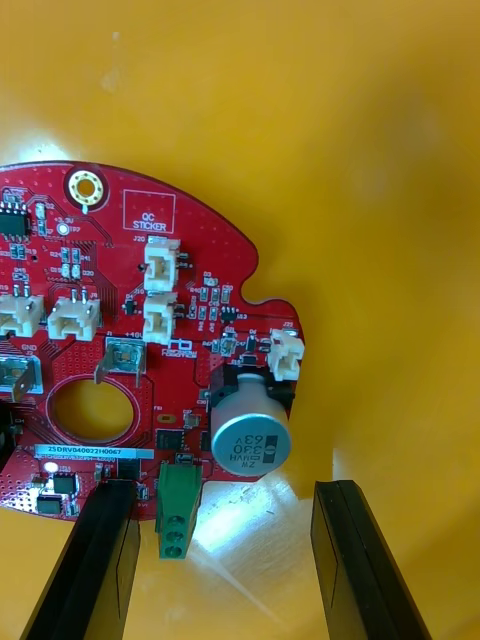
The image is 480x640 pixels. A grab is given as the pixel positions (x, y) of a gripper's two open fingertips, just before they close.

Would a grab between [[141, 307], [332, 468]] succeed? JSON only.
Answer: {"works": true}

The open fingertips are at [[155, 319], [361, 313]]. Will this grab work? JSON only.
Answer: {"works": false, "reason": "slips"}

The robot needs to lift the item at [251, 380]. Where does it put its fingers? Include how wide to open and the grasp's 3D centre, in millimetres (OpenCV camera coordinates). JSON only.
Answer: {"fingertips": [[158, 388], [347, 388]], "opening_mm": 41, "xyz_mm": [5, 17, 84]}

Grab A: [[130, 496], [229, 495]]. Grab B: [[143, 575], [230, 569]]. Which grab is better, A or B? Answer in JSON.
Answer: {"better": "A", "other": "misses"}

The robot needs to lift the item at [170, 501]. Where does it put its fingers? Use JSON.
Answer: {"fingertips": [[111, 496], [246, 498]]}

